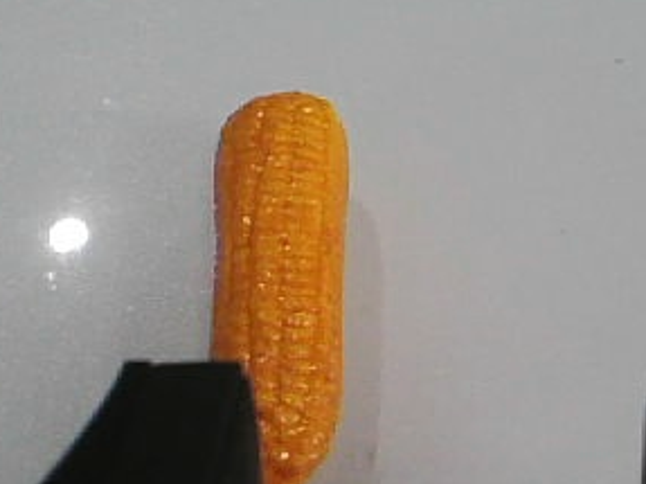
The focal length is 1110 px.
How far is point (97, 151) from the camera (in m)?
0.399
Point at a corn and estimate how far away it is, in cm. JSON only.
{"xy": [282, 165], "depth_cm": 34.9}
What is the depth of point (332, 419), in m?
0.322
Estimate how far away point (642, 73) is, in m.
0.437
